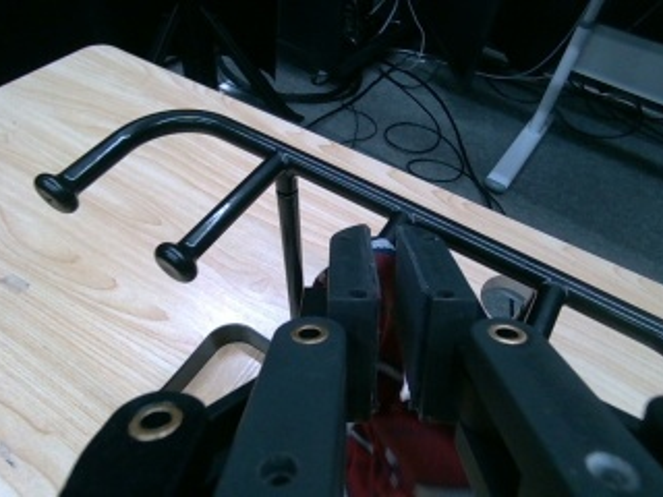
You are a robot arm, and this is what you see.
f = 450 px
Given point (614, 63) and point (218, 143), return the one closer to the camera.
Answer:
point (218, 143)
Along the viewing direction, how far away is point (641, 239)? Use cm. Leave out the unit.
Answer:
126.0
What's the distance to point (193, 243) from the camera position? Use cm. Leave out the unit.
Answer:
12.1
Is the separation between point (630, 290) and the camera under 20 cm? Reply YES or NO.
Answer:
NO
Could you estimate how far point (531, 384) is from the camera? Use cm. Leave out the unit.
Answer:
6.0
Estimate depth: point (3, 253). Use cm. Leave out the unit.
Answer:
34.7
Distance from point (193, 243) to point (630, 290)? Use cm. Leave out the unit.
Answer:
36.1
